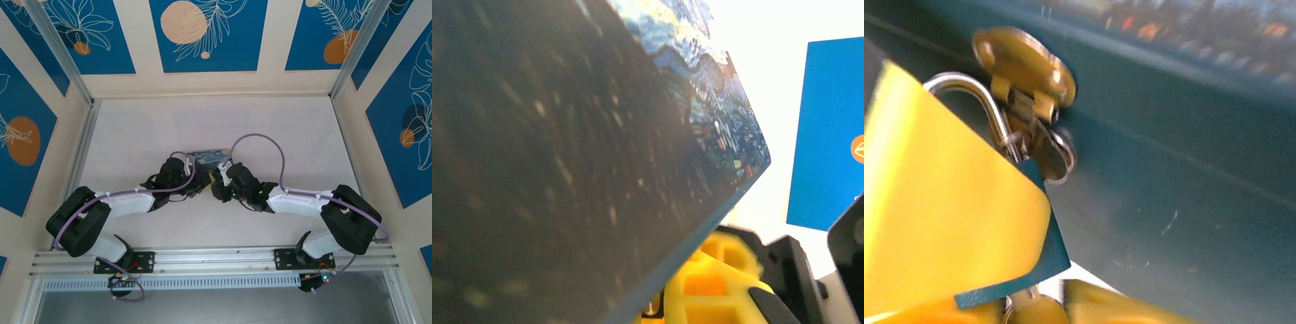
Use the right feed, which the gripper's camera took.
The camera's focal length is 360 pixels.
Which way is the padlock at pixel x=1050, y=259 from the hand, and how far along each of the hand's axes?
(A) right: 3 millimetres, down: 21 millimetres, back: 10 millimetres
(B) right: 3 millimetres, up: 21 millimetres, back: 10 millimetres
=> (B) right: 3 millimetres, up: 21 millimetres, back: 10 millimetres
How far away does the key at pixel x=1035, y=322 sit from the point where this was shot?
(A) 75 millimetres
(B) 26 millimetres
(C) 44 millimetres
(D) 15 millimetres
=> (A) 75 millimetres
